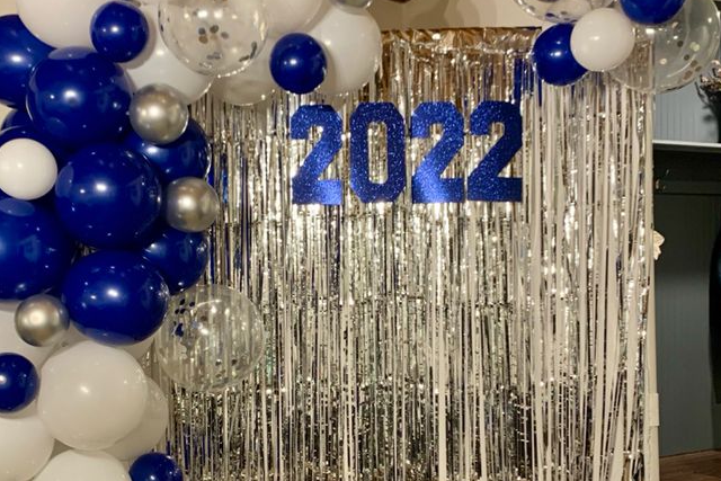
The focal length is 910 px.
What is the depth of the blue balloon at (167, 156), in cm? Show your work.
Edges: (128, 147), (204, 131)
True size ~ 16.9 cm
Size in the image = sqrt((204 - 128)**2 + (147 - 131)**2) = 78 px
Depth = focal length * true size / size in the image = 910 * 16.9 / 78 = 197.2 cm
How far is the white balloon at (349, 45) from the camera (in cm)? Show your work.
Edges: (339, 6), (339, 96)
True size ~ 19.7 cm
Size in the image = 96 - 6 = 90 px
Depth = focal length * true size / size in the image = 910 * 19.7 / 90 = 199.2 cm
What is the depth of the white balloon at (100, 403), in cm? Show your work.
Edges: (91, 340), (91, 452)
True size ~ 22.7 cm
Size in the image = 452 - 340 = 112 px
Depth = focal length * true size / size in the image = 910 * 22.7 / 112 = 184.4 cm
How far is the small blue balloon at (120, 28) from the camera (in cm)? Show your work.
Edges: (120, 0), (120, 64)
True size ~ 12.9 cm
Size in the image = 64 - 0 = 64 px
Depth = focal length * true size / size in the image = 910 * 12.9 / 64 = 183.4 cm
